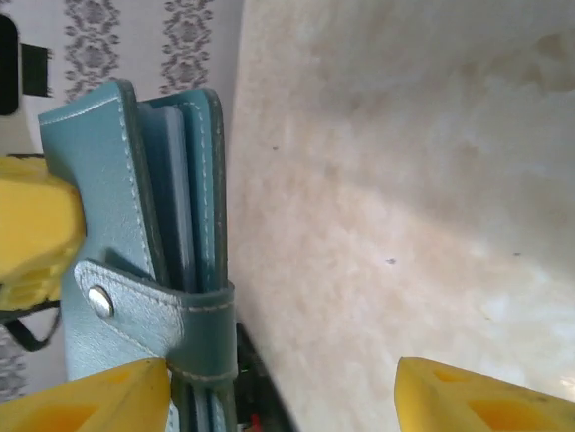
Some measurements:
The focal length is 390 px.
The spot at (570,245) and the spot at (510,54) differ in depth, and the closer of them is the spot at (570,245).
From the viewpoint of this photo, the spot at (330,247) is 11in away.
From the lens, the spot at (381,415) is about 9in away.
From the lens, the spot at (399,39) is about 9in away.
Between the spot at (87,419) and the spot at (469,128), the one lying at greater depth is the spot at (469,128).
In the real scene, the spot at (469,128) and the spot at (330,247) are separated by 5in, point to point.
